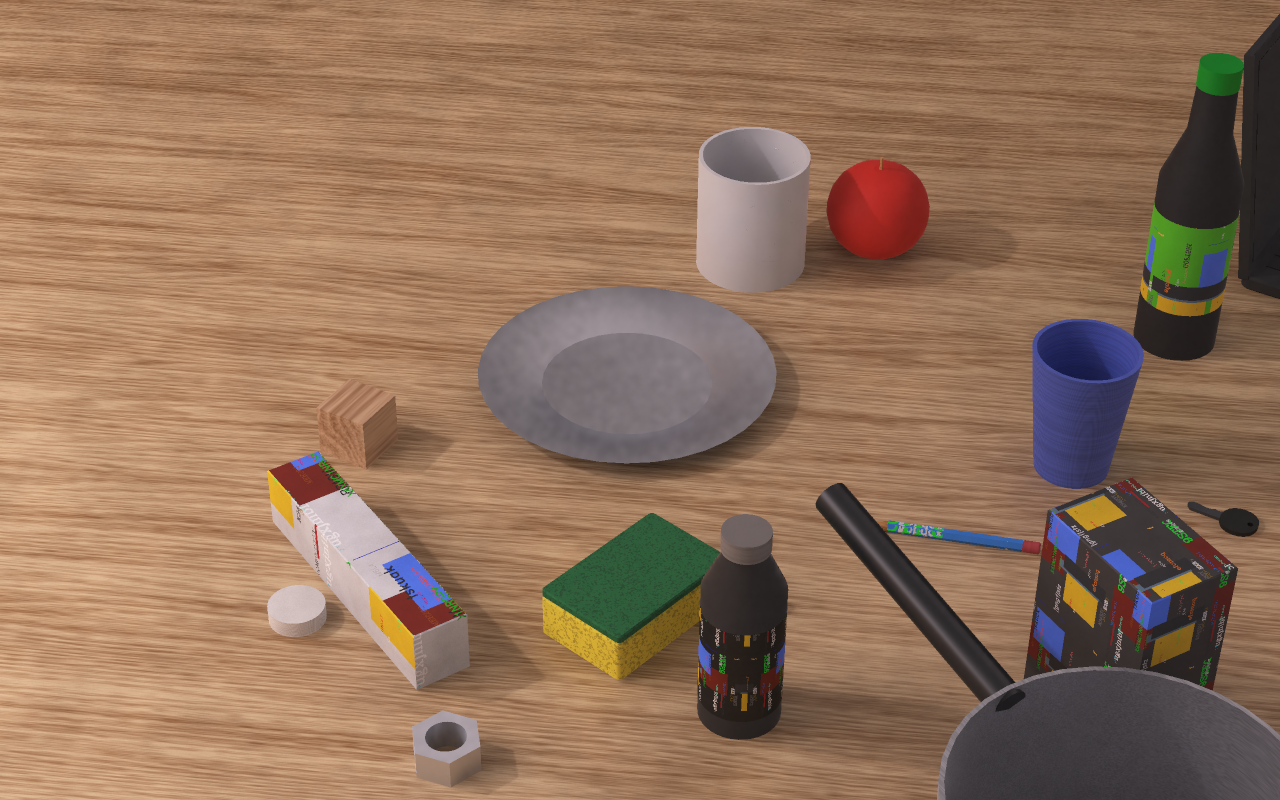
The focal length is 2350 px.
the pencil at (961, 536) depth	156 cm
deeper object, the nut at (449, 761) vs the cube at (357, 423)	The cube
Distance (the box at (369, 570), the pencil at (961, 536))	39 cm
far object pixel (230, 278) vs pixel (1030, 640)	Pixel (230, 278)
deeper of pixel (446, 756) and pixel (203, 464)	Pixel (203, 464)
